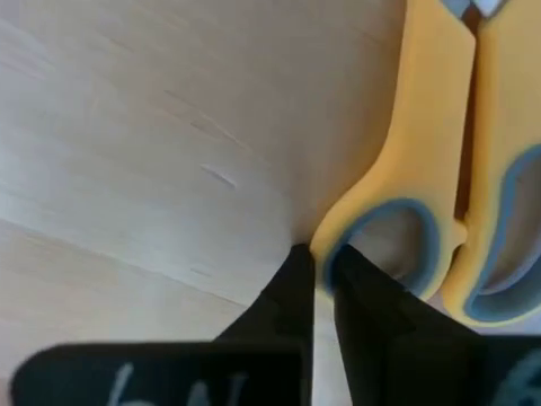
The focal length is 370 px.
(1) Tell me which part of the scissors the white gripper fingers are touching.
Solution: The gripper fingers are black, not white, and they are at one of the finger loops.
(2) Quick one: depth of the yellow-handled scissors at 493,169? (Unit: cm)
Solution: Around 8.4 cm.
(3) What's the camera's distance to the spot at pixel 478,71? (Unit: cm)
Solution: Around 7.6 cm.
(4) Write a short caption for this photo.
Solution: Gripper reaching for a scissors handle
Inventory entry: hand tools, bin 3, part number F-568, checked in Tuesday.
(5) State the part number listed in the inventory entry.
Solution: F-568
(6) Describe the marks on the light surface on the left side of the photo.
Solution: The pale, wood-like surface has a few short, thin scratches and a faint diagonal line across it.
